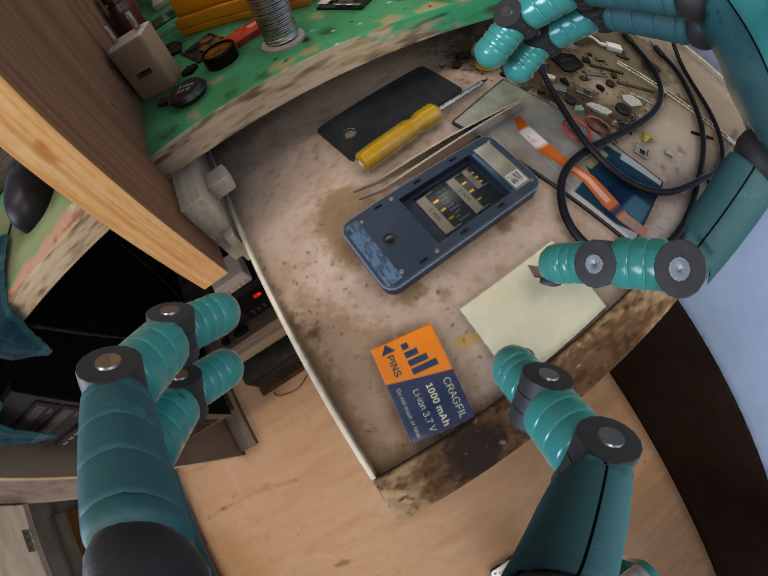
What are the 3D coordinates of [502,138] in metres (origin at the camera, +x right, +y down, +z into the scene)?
(0.081, -0.102, 0.217)

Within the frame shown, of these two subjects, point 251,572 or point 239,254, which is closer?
point 239,254

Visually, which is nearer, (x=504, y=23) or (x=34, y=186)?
(x=504, y=23)

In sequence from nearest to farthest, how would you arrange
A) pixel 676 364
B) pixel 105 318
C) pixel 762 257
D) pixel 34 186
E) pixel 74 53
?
pixel 74 53
pixel 34 186
pixel 762 257
pixel 105 318
pixel 676 364

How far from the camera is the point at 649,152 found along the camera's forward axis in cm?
20.4

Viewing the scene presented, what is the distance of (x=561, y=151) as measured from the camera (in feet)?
0.683

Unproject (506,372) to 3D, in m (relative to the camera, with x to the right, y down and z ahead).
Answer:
(0.043, 0.030, 0.116)

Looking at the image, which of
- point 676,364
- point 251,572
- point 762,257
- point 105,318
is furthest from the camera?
point 251,572

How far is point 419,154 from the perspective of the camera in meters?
0.213

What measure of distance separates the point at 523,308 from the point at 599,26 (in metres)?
0.149

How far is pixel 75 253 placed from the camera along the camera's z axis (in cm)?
17.4

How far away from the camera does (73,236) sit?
0.164 metres

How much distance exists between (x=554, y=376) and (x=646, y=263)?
0.051 m

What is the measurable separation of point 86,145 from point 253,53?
0.442 feet

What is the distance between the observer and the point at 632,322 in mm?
161

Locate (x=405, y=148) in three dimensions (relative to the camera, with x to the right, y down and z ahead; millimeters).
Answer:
(15, -94, 225)

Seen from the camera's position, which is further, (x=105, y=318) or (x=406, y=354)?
(x=105, y=318)

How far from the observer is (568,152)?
207mm

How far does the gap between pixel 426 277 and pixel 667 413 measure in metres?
0.962

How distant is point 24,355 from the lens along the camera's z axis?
7.20 inches

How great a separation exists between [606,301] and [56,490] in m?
1.066

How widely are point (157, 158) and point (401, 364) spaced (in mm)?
183

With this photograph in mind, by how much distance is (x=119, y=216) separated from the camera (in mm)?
126
